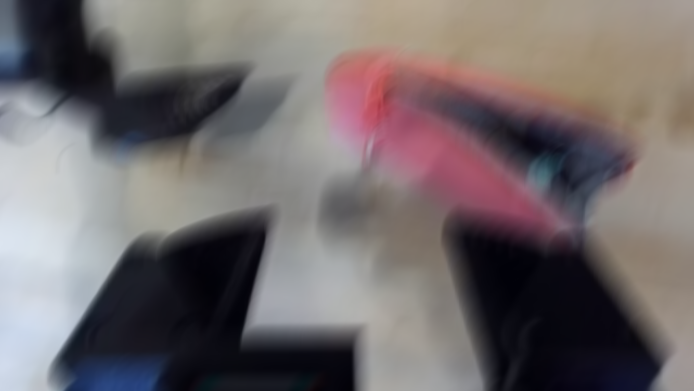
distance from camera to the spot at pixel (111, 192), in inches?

Around 16.4 inches

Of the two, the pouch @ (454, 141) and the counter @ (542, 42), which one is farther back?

The counter

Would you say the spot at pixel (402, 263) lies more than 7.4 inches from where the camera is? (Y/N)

Y

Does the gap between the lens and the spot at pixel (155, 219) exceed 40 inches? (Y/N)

N

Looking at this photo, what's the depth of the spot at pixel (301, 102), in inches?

Around 14.7 inches

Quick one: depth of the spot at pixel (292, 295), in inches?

Around 15.4 inches

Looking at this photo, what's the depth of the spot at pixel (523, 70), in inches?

Around 13.3 inches

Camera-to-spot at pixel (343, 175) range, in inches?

Around 14.7 inches

